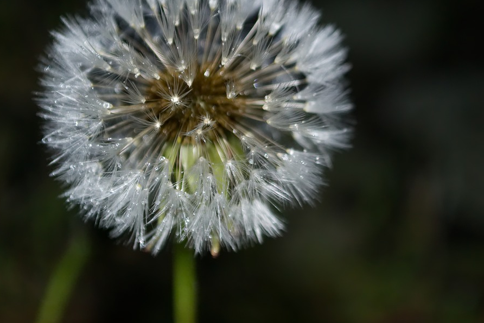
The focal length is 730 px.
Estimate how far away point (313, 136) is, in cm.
10.7
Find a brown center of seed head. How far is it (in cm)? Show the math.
Location: (192, 102)
Edges: (146, 107), (243, 97)
Apparent size = √((243 - 146)² + (107 - 97)²) = 98 px
Real size ≈ 1.4 cm
Distance from the camera = focal length × real size / apparent size = 730 × 1.4 / 98 = 10.4 cm
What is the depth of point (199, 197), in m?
0.099
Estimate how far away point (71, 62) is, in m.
0.102
